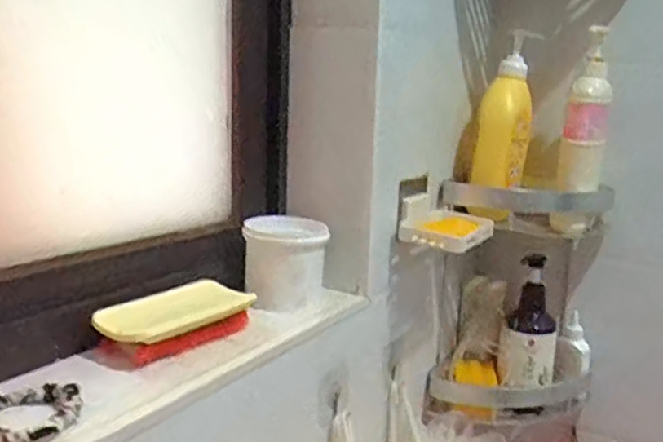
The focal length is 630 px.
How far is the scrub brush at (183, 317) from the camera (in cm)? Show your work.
Opposite edges: (100, 347), (255, 295)
True size across the line of sight ≈ 14.5 cm
Size in pixels = √((255 − 100)² + (347 − 295)²) = 163 px
Distance = focal length × true size ÷ size in pixels = 630 × 14.5 ÷ 163 = 56.0 cm
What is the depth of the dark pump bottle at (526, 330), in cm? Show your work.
Opposite edges: (536, 253), (523, 388)
True size across the line of sight ≈ 20.2 cm
Size in pixels = √((536 − 523)² + (388 − 253)²) = 136 px
Distance = focal length × true size ÷ size in pixels = 630 × 20.2 ÷ 136 = 93.6 cm
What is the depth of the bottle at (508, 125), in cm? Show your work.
Opposite edges: (517, 29), (493, 220)
True size across the line of sight ≈ 26.8 cm
Size in pixels = √((517 − 493)² + (220 − 29)²) = 193 px
Distance = focal length × true size ÷ size in pixels = 630 × 26.8 ÷ 193 = 87.5 cm
